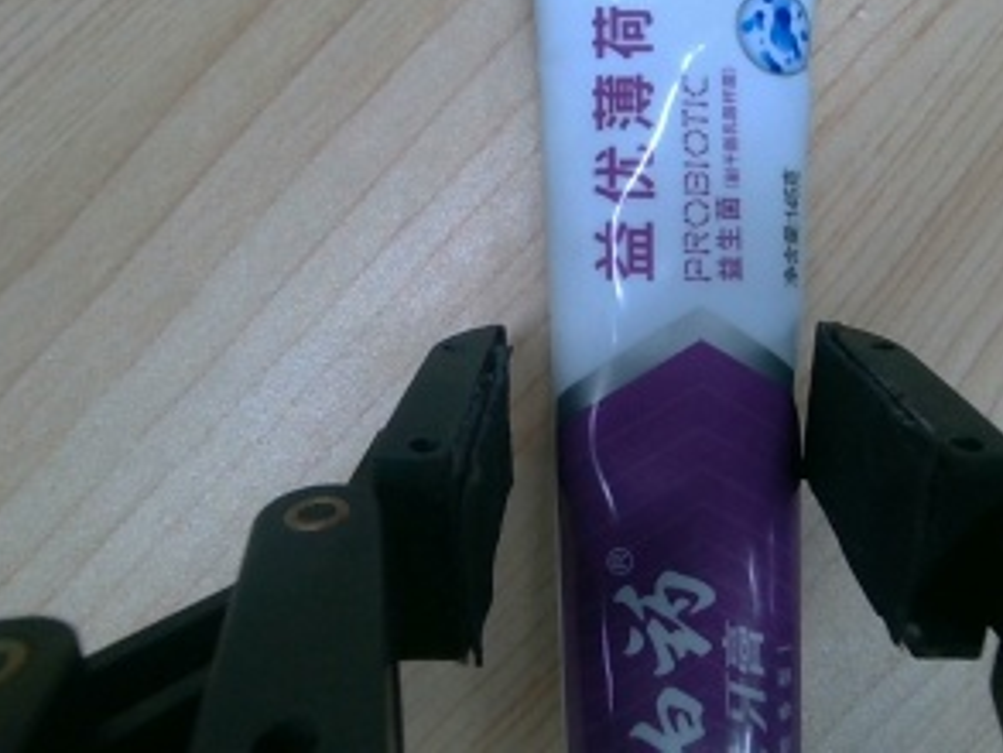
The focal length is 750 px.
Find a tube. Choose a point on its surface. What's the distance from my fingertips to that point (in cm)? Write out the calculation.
Where the fingertips would meet: pixel (645, 391), depth ~ 11.4 cm
Tube: pixel (679, 357), depth ~ 9.9 cm
Ahead = object depth - fingertip depth = 9.9 - 11.4 = -1.5 cm
Right of the fingertips ~ 0.3 cm
Down from the fingertips ~ -0.5 cm
Distance = sqrt(ahead**2 + right**2 + down**2) = sqrt((-1.5)**2 + 0.3**2 + (-0.5)**2) = 1.6 cm
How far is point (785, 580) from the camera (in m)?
0.086
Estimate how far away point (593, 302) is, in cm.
10.1
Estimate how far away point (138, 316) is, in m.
0.115
